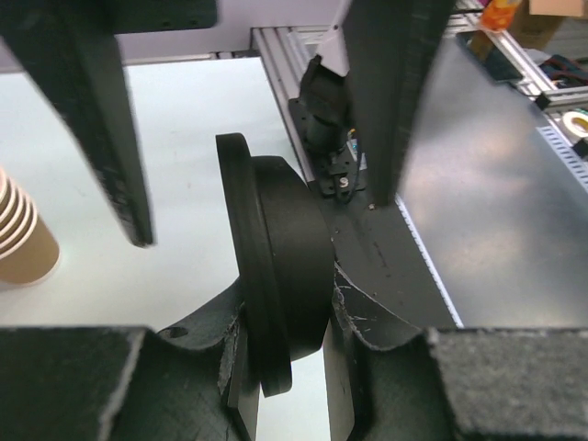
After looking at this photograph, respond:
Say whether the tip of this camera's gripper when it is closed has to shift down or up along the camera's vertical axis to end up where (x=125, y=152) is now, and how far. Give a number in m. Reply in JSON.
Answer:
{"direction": "up", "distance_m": 0.038}

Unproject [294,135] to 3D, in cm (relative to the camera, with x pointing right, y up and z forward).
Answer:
(-0.4, 13.9, 56.9)

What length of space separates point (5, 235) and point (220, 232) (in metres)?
0.22

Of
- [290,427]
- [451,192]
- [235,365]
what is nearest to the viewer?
[235,365]

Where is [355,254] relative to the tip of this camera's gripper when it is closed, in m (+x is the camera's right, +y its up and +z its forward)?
(0.078, -0.024, 0.326)

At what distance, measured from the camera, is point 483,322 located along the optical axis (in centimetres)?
45.1

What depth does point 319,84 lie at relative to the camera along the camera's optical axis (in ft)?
1.44

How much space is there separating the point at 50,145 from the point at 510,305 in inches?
26.33

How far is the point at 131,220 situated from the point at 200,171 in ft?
1.39

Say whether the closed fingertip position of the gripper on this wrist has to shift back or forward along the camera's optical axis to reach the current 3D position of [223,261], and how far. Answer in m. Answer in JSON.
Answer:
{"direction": "forward", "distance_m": 0.300}

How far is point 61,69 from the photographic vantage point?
0.275ft

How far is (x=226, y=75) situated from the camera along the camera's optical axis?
2.058 feet

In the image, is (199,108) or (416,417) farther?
(199,108)

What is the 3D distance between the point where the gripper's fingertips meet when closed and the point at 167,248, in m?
0.34

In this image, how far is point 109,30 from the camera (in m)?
0.12

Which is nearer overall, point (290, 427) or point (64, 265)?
point (290, 427)

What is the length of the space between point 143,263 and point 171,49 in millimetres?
455

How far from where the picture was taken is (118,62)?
0.395 feet

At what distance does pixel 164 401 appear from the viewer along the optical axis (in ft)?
0.14

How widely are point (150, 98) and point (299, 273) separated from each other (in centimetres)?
57.6

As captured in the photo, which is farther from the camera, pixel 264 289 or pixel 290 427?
pixel 290 427

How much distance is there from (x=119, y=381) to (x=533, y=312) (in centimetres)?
55.2

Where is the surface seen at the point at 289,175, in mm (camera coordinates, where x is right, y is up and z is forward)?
(-2, 14, 107)

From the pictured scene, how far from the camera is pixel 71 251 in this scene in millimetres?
430

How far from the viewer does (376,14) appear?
102 mm

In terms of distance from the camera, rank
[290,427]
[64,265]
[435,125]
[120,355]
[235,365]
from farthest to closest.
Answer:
1. [435,125]
2. [64,265]
3. [290,427]
4. [235,365]
5. [120,355]

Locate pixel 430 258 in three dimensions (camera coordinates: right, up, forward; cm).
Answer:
(18.1, -4.8, 48.7)
